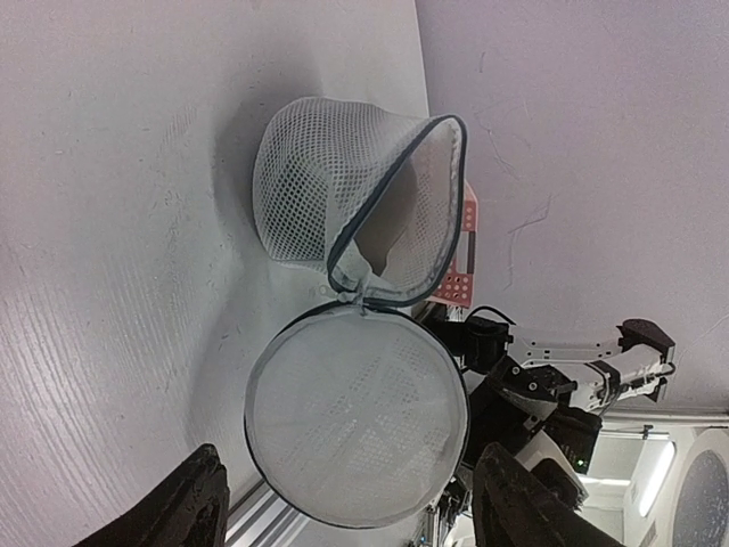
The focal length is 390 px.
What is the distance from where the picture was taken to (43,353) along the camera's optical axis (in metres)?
0.161

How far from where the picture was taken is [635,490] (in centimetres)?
350.5

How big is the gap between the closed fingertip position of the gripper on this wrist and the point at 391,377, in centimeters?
14.7

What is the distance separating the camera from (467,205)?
2.279 ft

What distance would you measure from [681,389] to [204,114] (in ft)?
3.296

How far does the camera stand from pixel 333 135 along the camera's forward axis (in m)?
0.261

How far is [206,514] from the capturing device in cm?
7.9

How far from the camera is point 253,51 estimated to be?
0.292 meters

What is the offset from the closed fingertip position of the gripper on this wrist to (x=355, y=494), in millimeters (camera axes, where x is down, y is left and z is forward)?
(90, -2, 124)

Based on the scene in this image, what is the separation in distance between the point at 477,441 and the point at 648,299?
601mm

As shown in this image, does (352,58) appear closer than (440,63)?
Yes

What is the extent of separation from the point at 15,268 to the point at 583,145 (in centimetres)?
80.9

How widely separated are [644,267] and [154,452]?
2.724 feet

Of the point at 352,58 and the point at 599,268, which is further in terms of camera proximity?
the point at 599,268

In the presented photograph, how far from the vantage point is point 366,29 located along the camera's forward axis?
46.9 cm

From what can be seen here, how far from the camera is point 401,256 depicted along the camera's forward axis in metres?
0.348

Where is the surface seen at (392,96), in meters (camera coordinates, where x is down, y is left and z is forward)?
(-0.259, -0.057, 0.551)

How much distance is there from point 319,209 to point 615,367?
0.438m

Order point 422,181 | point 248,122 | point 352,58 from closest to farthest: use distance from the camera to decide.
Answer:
1. point 248,122
2. point 422,181
3. point 352,58

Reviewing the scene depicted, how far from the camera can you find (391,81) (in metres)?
0.544

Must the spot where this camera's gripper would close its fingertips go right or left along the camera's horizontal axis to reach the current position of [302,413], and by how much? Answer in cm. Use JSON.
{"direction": "left", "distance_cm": 3.2}

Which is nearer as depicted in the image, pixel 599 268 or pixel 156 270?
pixel 156 270

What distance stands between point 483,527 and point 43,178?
0.796 feet

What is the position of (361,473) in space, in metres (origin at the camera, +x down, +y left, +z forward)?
(0.128, -0.004, 0.220)

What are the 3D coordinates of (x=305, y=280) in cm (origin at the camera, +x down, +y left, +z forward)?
(1.3, 4.8, 37.9)

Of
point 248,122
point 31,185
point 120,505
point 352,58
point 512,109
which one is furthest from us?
point 512,109

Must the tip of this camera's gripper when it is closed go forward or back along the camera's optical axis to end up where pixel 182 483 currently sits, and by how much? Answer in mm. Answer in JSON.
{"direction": "back", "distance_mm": 24}
